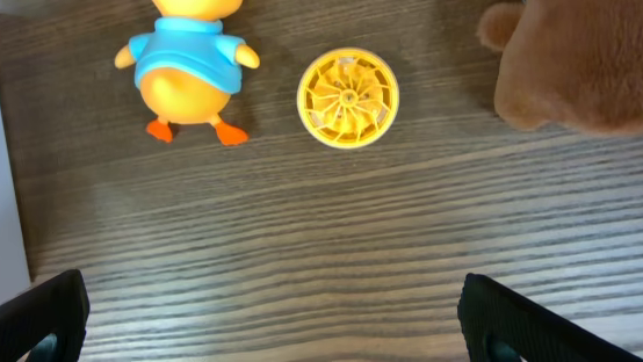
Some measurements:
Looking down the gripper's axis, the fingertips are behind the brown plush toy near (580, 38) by 8 cm.
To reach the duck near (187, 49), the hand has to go left.
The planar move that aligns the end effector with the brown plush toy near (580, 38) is 12 cm to the right and 5 cm up.
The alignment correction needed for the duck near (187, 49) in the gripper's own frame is 4 cm to the left and 4 cm up.
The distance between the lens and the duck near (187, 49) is 19 cm.
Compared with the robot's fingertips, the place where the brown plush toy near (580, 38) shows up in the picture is higher.
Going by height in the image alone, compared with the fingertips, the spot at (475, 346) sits lower.
